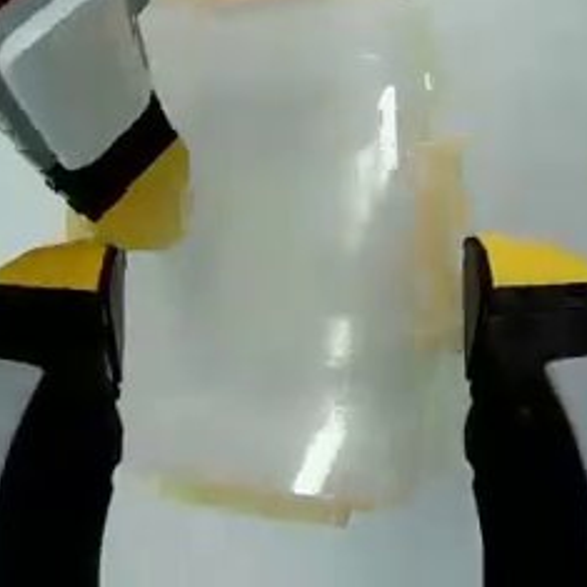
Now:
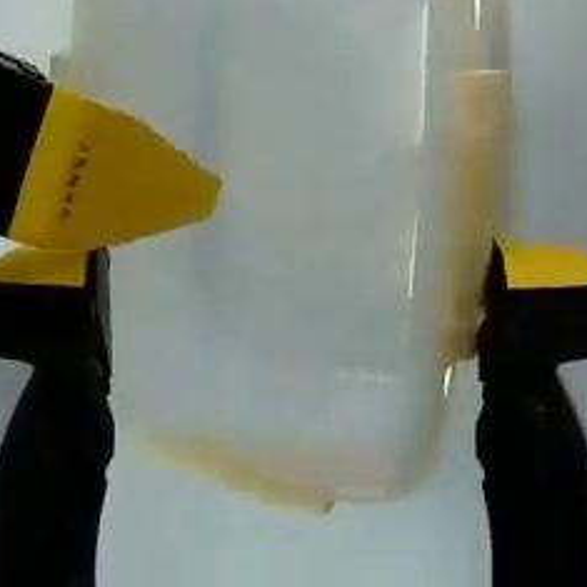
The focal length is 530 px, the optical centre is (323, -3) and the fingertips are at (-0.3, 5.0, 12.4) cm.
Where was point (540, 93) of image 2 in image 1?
[482, 210]
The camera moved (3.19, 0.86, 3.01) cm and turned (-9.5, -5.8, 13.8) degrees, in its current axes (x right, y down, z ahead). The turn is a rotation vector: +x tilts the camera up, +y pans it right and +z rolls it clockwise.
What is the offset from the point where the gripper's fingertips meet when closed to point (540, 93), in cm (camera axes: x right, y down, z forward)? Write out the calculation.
In image 1: (482, 210)
Lens distortion: too large to triangulate
Estimated depth ≈ 16.0 cm
Right of the camera ≈ 7.1 cm
Down from the camera ≈ 3.1 cm
From the fingertips = (right, down, depth) - fingertips = (7.1, 3.1, 16.0) - (-0.3, 5.0, 12.4) = (7.4, -1.9, 3.6) cm
Between the fingers? no
